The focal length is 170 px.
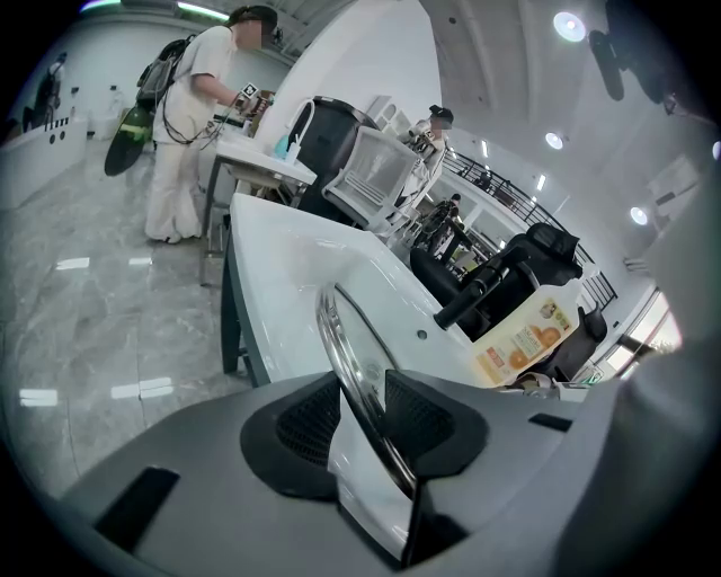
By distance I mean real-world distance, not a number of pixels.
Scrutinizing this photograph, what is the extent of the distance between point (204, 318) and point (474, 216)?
20.333 ft

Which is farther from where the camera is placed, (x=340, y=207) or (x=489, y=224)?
(x=489, y=224)

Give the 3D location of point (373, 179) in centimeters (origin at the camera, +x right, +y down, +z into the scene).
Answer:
(7.4, -65.8, 95.8)

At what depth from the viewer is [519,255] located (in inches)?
8.90

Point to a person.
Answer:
(198, 123)

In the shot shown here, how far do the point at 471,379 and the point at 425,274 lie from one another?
1.736ft

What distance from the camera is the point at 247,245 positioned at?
18.0 cm

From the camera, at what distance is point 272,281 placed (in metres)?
0.17

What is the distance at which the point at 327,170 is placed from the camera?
1.10 m

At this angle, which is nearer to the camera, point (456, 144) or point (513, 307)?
point (513, 307)

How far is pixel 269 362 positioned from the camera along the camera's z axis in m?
0.12

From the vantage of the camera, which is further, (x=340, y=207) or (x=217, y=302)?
(x=340, y=207)

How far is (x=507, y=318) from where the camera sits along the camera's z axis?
0.26 meters

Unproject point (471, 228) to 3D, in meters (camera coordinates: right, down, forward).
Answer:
(3.471, -1.822, 4.706)

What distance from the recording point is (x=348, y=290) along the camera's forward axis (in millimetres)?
409

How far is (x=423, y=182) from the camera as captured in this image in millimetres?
1255

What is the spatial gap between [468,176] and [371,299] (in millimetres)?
6705

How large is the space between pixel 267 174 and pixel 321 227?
594 mm
